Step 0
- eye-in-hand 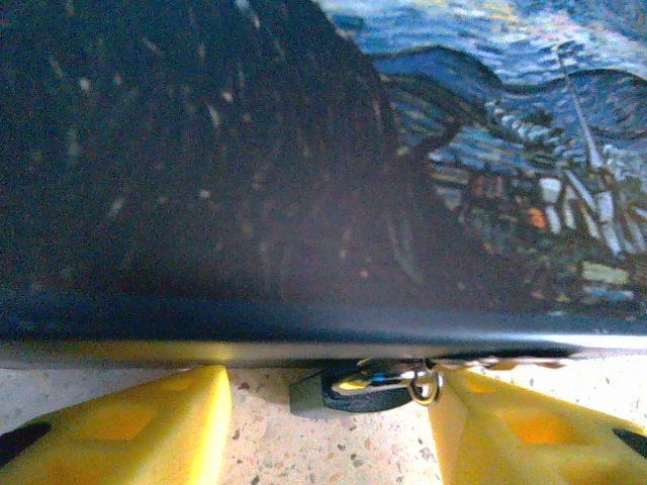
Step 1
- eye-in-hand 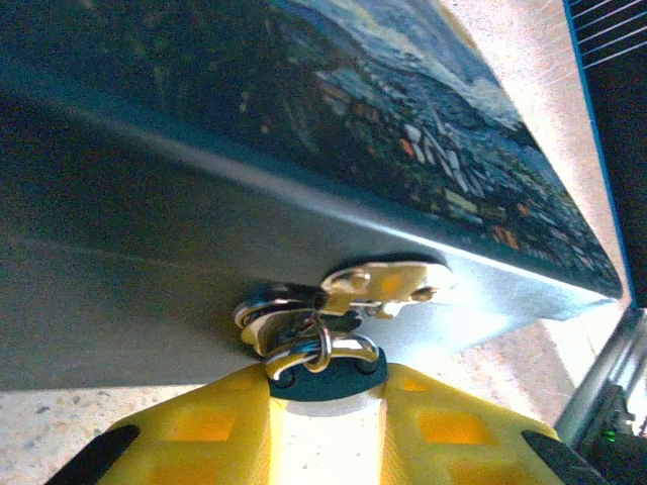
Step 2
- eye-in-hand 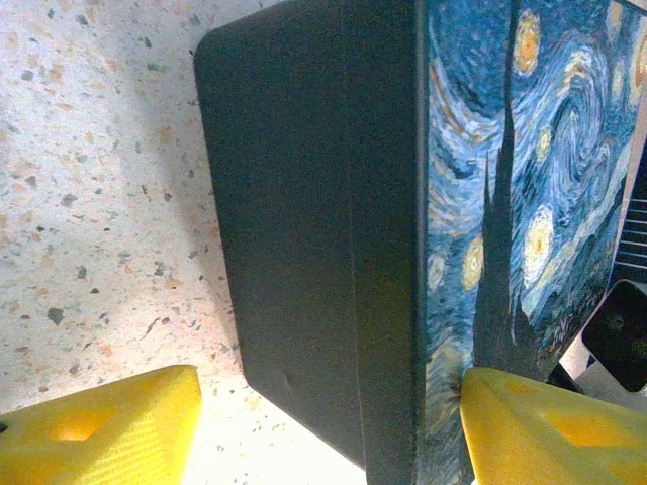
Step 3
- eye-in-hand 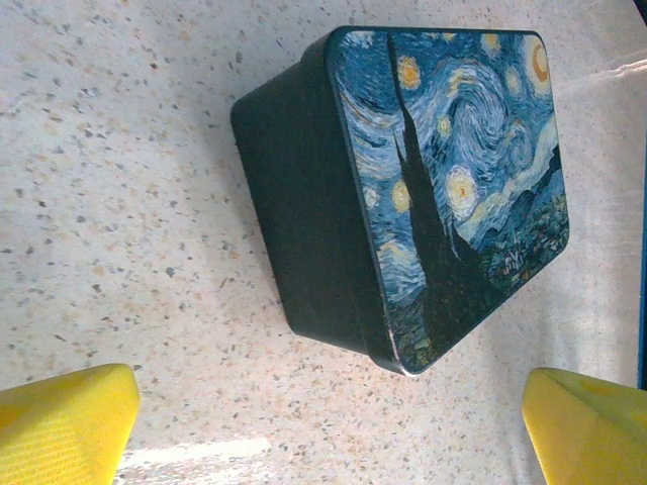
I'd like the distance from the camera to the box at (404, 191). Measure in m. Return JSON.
{"result_m": 0.146}
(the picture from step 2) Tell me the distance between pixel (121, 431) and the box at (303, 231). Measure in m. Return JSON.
{"result_m": 0.051}
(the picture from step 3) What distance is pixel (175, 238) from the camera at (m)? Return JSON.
{"result_m": 0.167}
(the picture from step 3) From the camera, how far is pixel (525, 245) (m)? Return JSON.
{"result_m": 0.205}
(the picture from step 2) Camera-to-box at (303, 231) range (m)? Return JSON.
{"result_m": 0.089}
